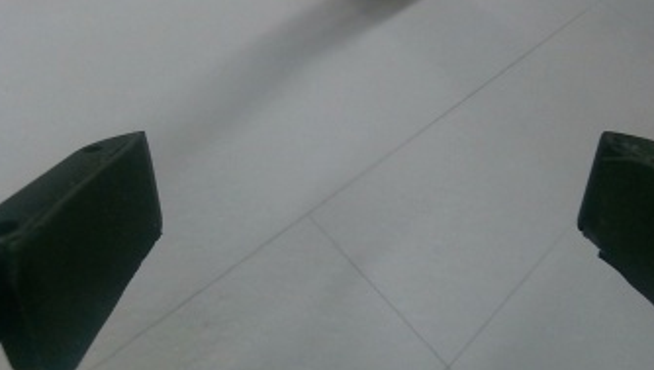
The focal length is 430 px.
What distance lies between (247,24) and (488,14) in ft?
0.56

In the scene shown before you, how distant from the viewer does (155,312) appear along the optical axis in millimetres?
176

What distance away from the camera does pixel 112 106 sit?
0.743ft

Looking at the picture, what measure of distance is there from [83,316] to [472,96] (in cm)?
24.4

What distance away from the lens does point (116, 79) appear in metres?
0.24

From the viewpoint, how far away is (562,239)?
0.705 feet

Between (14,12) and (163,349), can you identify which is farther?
(14,12)

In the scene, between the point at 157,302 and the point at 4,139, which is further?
the point at 4,139

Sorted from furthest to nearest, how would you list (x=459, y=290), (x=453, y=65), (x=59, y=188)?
(x=453, y=65)
(x=459, y=290)
(x=59, y=188)

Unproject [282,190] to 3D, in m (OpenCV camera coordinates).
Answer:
(-0.022, 0.003, 0.212)

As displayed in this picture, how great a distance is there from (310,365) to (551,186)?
6.34 inches

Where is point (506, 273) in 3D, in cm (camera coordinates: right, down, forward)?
(8.7, 4.3, 20.2)

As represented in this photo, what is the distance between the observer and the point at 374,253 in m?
0.20

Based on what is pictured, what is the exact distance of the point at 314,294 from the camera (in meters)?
0.19

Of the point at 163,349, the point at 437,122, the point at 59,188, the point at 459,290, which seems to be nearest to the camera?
the point at 59,188

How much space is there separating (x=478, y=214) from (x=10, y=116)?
0.24m

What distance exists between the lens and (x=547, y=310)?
19.5 centimetres

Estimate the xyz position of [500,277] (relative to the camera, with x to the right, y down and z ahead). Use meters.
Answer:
(0.083, 0.044, 0.201)

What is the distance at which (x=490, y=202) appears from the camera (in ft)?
0.73

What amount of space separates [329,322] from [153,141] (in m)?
0.12

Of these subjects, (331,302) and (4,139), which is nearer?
(331,302)

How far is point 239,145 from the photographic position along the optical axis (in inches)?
8.80

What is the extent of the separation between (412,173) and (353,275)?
0.218 feet
